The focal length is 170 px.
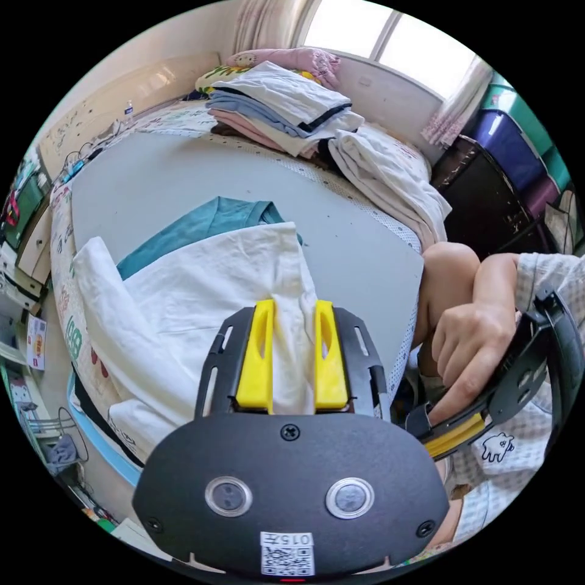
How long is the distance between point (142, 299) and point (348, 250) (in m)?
0.266

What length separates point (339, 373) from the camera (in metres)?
0.070

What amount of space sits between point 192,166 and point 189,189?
91mm

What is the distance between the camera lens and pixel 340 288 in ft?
0.677

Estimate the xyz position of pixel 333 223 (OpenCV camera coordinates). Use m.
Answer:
(0.059, -0.112, 0.242)

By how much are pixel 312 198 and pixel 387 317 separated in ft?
0.708

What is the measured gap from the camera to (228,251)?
6.65 inches

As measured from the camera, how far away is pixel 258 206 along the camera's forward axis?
0.223 meters

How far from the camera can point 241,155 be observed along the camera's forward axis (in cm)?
29.0

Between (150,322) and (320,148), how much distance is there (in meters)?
0.445

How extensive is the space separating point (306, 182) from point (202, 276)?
248mm

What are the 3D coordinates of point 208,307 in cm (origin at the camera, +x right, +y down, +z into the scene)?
(-8.4, 0.9, 15.4)

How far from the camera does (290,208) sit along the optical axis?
0.238 meters

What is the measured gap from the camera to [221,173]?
25.3 cm

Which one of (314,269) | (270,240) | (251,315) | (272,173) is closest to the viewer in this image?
(251,315)

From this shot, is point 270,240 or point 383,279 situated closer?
point 270,240

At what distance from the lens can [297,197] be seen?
0.817 ft

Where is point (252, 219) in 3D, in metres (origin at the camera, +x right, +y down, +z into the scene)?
(-0.056, -0.105, 0.212)

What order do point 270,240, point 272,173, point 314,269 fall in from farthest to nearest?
point 272,173 → point 314,269 → point 270,240

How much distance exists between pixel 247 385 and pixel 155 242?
238mm

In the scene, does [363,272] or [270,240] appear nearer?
[270,240]

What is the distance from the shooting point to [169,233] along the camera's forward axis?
19.0 cm

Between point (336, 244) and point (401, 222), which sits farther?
point (401, 222)
